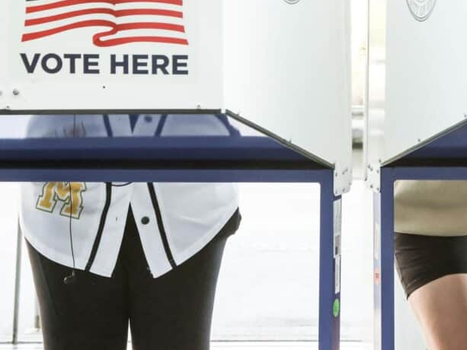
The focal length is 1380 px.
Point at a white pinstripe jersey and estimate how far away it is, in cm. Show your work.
Position in the image: (110, 203)
Edges: (20, 212), (237, 189)
Apparent size = sqrt((237 - 20)^2 + (212 - 189)^2) = 218 px
True size ≈ 43.9 cm
Distance from the camera = focal length * true size / apparent size = 1380 * 43.9 / 218 = 277.9 cm
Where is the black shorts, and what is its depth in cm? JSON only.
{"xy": [455, 253], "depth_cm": 294.2}
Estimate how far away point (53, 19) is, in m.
2.19
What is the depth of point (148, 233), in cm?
277.3
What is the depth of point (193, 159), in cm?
261.7
